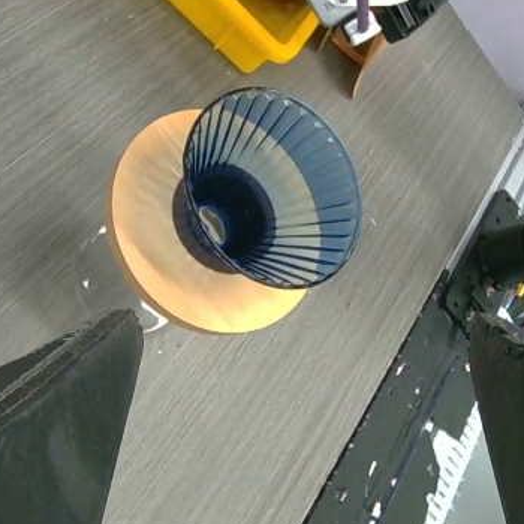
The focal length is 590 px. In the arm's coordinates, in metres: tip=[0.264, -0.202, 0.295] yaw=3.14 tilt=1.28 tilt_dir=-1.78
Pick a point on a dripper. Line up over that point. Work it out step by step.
Dripper: pixel (273, 186)
Spot straight below the gripper: (50, 402)
Error right in the image ~ 0.066 m
Error up in the image ~ 0.105 m
Image right, in the arm's axes = (cos(yaw), sin(yaw)) = (cos(3.14), sin(3.14)) = (-1.000, 0.002)
Image up, in the arm's axes = (-sin(yaw), cos(yaw)) = (-0.002, -1.000)
Move = error right * image right + error up * image up = 0.066 * (-1.000, 0.002) + 0.105 * (-0.002, -1.000) = (-0.066, -0.105) m
Goal = tip + move = (0.264, -0.202) + (-0.066, -0.105) = (0.198, -0.307) m
Distance to move = sqrt((-0.066)**2 + (-0.105)**2) = 0.124 m
Lined up before moving (within 0.02 m)? 0.124 >= 0.02, so no
